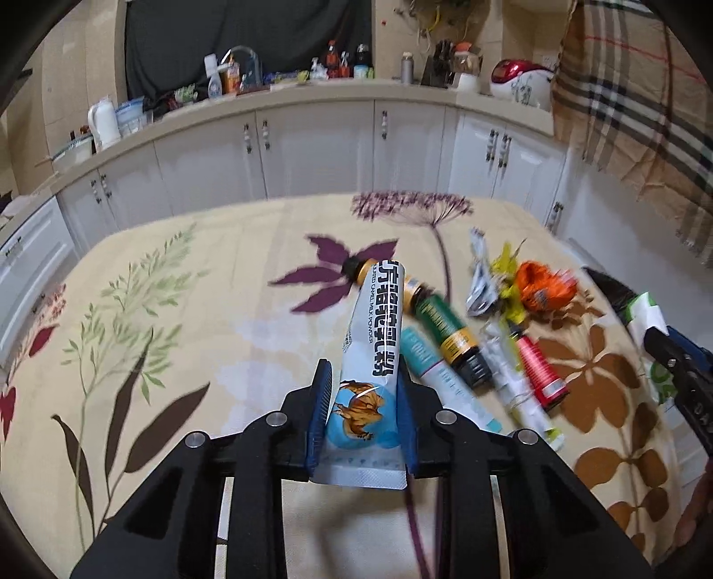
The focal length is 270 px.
Input: Work out how far pixel (501, 472) is from pixel (566, 336). Use centimeters.
Output: 18.1 cm
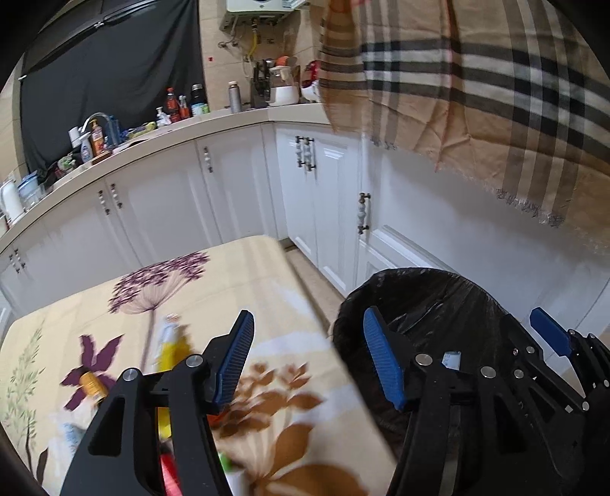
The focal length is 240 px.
Input: Work out how far pixel (295, 294) is from pixel (450, 354). Use centimeters.
Output: 28.4 cm
